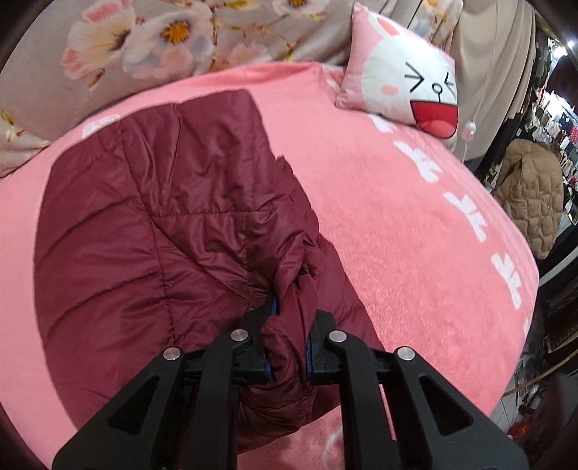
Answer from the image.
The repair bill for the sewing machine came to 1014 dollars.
Depth-wise, which is further back, pixel (145,189) or the rabbit-face cushion @ (404,76)? Answer in a sentence.

That's the rabbit-face cushion @ (404,76).

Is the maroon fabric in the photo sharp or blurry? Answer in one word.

Sharp

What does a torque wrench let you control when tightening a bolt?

It lets you control how much turning force is applied to the bolt.

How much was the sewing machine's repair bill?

The repair bill was 1014 dollars.

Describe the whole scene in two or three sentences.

A maroon quilted garment lies on a pink surface with a white pattern, and black gripper fingers reach in from the bottom edge. A cushion with a face design sits near the top, in front of floral fabric. More fabric and some clutter are visible on the right.

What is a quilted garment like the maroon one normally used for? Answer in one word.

Warmth

